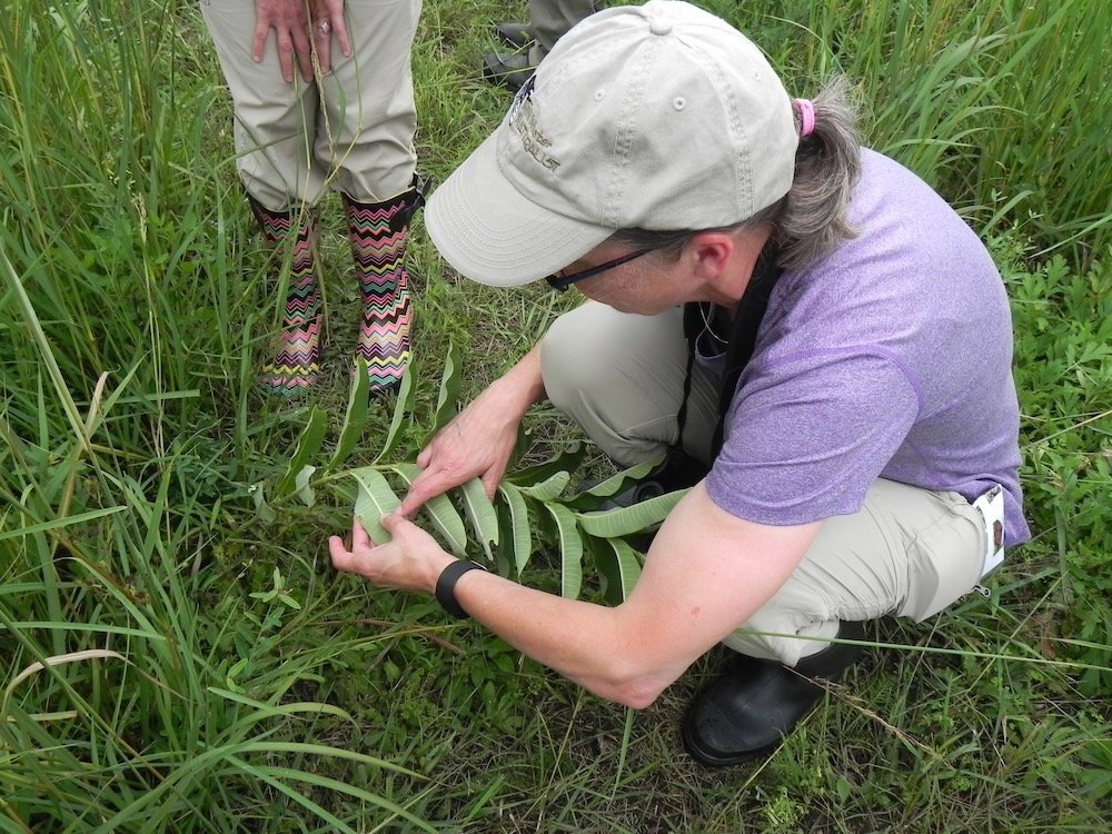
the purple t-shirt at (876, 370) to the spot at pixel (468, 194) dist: 0.46 m
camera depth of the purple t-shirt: 1.44 m
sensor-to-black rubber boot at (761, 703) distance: 1.87 m
